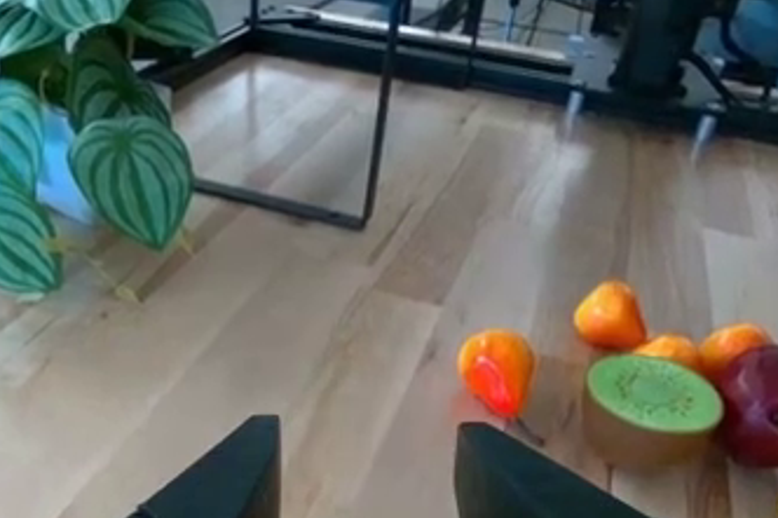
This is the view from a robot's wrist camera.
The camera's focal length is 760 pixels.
**Seen through the front of a slide of this image, which side holds the cut kiwi, left or right?**
right

**Which way, right or left in the camera's view, would the cut kiwi move if kicked on the side turned away from the green striped leafy plant?**
left

**Should a planner that only sees the left half of the picture be able to grasp the green striped leafy plant?**
yes

